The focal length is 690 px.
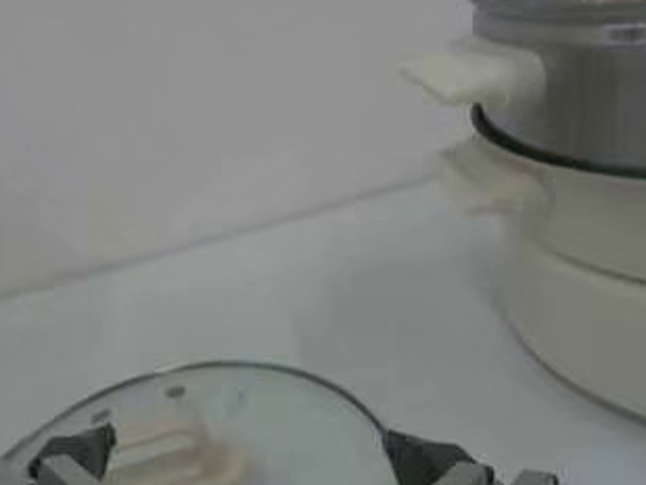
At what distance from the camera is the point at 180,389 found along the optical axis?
1.541 ft

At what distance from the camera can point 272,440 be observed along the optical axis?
422mm

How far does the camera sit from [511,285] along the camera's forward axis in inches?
17.88

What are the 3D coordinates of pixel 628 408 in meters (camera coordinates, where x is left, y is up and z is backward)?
(-0.159, -0.088, -0.385)

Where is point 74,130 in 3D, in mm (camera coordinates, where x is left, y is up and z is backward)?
(238, 107, -636)

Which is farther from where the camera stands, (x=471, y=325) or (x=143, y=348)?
(x=143, y=348)

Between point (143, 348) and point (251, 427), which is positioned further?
point (143, 348)

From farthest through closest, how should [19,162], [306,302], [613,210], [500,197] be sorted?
1. [19,162]
2. [306,302]
3. [500,197]
4. [613,210]

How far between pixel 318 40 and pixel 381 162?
0.445ft

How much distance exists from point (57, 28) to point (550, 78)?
448 millimetres

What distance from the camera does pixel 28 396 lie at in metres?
0.513

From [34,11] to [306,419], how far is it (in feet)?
1.405

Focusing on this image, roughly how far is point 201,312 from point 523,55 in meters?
0.345

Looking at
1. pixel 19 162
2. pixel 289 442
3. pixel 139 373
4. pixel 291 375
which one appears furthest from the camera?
pixel 19 162

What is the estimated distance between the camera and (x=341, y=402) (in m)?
0.444

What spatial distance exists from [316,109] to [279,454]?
0.365 meters

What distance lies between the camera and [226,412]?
1.479 feet

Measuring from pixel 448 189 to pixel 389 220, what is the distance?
0.264m

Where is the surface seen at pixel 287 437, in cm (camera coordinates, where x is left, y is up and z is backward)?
(2.3, -12.1, -42.2)

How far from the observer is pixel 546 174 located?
35.4 centimetres

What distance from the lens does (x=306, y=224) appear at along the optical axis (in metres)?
0.687

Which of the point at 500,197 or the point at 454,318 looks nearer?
the point at 500,197

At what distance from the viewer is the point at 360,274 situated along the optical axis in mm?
587
